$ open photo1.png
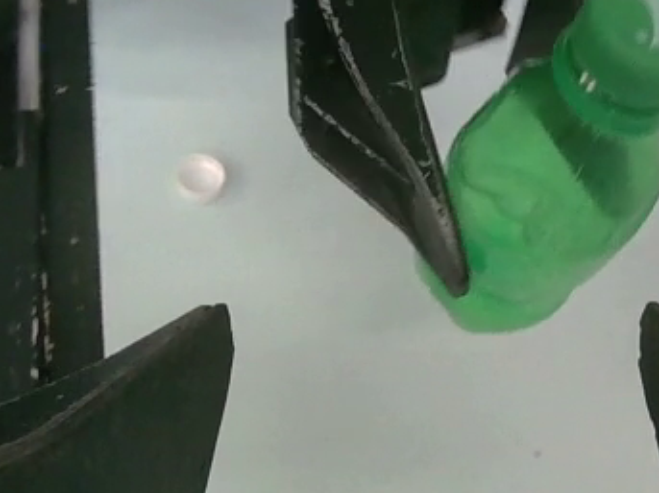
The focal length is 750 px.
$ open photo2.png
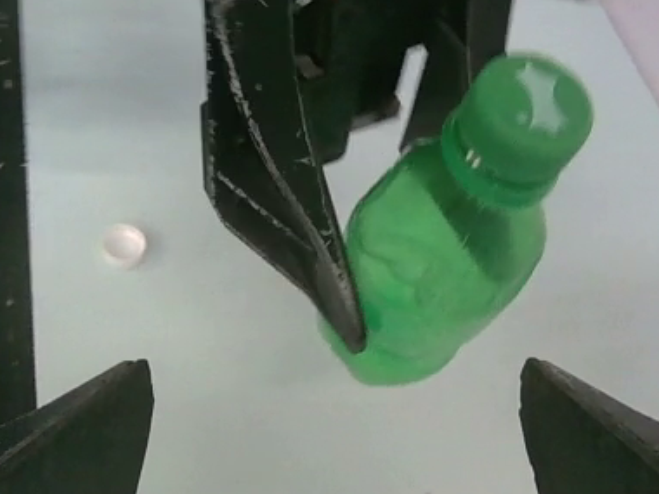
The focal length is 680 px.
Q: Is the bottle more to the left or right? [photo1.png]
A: right
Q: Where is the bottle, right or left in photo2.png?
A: right
